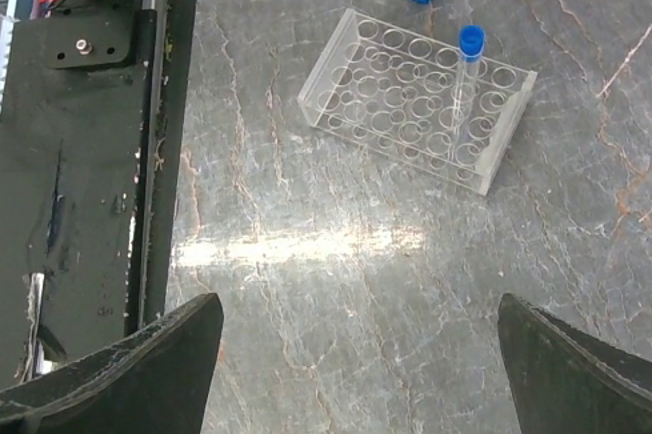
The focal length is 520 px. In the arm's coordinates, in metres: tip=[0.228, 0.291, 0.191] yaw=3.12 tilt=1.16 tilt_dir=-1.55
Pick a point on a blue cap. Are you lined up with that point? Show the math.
Blue cap: pixel (472, 37)
Going straight down, the gripper lands at: (386, 358)
Offset right in the picture ≈ 0.052 m
Offset up in the picture ≈ 0.156 m
Picture right, in the arm's axes = (cos(yaw), sin(yaw)) = (cos(3.12), sin(3.12)) = (-1.000, 0.022)
Picture up, in the arm's axes = (-sin(yaw), cos(yaw)) = (-0.022, -1.000)
Move = offset right · picture right + offset up · picture up = 0.052 · (-1.000, 0.022) + 0.156 · (-0.022, -1.000) = (-0.055, -0.155) m
Goal = tip + move = (0.228, 0.291) + (-0.055, -0.155) = (0.173, 0.136) m
Length of the move = √((-0.055)² + (-0.155)²) = 0.164 m
Lined up (within 0.02 m)? 0.164 ≥ 0.02, so no
